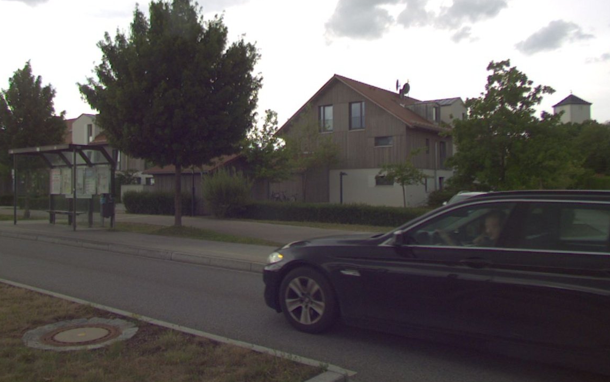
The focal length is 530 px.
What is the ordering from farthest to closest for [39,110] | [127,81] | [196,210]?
[196,210] > [39,110] > [127,81]

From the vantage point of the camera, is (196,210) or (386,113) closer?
(196,210)

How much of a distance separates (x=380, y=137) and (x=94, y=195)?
27352 mm

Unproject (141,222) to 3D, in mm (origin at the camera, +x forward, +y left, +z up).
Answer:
(20665, 6538, -1250)

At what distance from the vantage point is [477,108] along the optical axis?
1770 cm

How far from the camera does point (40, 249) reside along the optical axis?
38.8ft

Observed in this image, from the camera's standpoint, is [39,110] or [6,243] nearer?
[6,243]

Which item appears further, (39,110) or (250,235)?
(39,110)

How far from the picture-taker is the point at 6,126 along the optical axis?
789 inches

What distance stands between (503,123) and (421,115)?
1127 inches

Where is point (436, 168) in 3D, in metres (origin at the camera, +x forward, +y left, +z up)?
(44.32, -10.23, 1.76)

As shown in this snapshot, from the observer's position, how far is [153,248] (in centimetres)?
1106

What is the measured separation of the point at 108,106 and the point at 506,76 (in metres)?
12.2

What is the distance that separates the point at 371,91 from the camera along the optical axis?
4417 cm

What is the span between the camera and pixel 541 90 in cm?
1728

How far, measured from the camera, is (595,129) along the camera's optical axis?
4613 centimetres

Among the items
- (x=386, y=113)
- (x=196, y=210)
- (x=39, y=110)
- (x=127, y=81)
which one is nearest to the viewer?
(x=127, y=81)

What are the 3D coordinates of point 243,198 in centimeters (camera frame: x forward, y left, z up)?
(2155, 255, -28)

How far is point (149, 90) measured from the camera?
13461 millimetres

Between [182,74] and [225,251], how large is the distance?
4.99m

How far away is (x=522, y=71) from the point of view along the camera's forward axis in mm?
17548

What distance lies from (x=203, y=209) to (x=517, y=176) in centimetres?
1441

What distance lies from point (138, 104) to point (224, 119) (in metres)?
2.31
